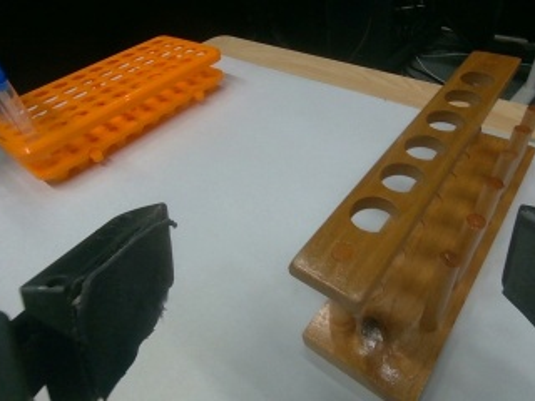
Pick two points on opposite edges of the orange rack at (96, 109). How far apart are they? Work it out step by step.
Real span ≈ 24.0 cm
Edge pixels: (10, 154), (218, 50)
Span in pixels = √((218 - 10)² + (154 - 50)²) = 233 px
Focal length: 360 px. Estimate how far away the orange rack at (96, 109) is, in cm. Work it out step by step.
Distance from the camera = focal length × real span / span in pixels = 360 × 24.0 / 233 = 37.1 cm
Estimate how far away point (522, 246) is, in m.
0.081
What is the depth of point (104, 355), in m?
0.063
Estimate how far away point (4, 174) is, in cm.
37.7
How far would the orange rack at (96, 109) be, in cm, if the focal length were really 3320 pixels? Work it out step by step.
Distance from the camera = focal length × real span / span in pixels = 3320 × 24.0 / 233 = 342.0 cm
